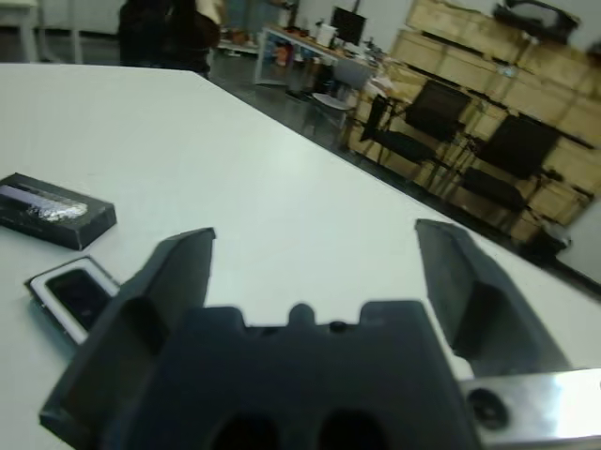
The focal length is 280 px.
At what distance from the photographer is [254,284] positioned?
30.0 centimetres

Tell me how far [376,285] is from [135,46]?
2.41 m

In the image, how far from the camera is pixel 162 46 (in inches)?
75.04

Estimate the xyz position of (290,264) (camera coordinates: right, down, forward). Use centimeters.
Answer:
(-2.4, 3.0, 34.0)

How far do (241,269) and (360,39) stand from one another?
4.44 meters

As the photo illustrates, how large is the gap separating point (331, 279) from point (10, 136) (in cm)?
47.9

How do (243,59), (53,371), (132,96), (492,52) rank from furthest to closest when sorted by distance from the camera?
(243,59)
(492,52)
(132,96)
(53,371)

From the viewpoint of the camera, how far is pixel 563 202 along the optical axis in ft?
7.84

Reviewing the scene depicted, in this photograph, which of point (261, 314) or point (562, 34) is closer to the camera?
point (261, 314)

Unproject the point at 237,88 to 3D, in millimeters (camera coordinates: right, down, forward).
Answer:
(-915, -1907, 3489)

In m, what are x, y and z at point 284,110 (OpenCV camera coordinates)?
(-0.317, -1.588, 3.387)

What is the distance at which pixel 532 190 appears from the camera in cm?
241.2

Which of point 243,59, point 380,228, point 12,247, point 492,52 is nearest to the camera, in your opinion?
point 12,247

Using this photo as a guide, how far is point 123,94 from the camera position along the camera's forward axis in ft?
1.90

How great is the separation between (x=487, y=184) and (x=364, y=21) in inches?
111.15

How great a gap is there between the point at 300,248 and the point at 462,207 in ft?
8.85

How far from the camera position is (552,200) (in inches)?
95.64

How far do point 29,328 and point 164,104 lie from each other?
54.3 cm

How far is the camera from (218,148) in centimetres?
51.9

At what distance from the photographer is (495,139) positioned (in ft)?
7.64

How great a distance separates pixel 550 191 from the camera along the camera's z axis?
95.25 inches

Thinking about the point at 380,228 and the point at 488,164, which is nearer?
the point at 380,228

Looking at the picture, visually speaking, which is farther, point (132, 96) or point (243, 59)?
point (243, 59)
